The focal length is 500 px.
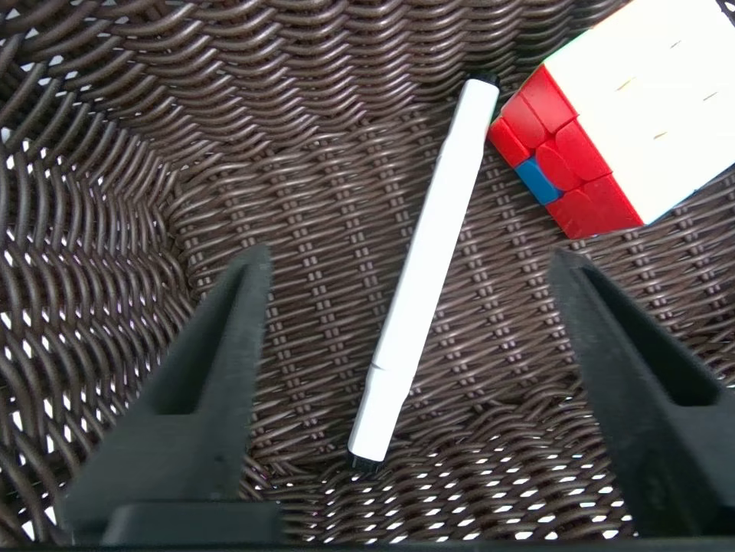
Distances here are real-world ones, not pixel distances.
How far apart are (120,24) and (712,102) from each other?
0.166 metres

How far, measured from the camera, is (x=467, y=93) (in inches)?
7.30

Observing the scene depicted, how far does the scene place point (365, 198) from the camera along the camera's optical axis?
7.96 inches

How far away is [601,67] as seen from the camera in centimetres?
14.2

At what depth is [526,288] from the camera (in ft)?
0.661

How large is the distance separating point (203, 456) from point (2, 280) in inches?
3.29

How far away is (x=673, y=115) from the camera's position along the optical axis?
0.466ft

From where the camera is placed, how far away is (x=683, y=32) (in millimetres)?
143

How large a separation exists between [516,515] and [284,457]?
0.091 m

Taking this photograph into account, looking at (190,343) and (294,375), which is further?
(294,375)

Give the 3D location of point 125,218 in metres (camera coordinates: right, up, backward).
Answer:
(-0.086, 0.021, -0.176)

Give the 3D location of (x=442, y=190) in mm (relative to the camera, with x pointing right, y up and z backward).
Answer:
(28, 31, -182)

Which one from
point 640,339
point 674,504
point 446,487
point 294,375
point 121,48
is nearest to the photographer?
point 674,504

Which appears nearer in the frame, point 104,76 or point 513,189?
point 104,76

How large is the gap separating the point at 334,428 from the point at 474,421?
0.182ft

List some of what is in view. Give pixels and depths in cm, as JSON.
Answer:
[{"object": "multicoloured puzzle cube", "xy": [649, 106], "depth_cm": 14.2}, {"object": "basket floor", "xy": [75, 230], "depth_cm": 15.1}, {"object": "white marker pen", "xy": [423, 261], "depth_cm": 18.0}]

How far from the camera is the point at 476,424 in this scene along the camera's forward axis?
0.194 metres

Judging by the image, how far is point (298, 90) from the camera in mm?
175
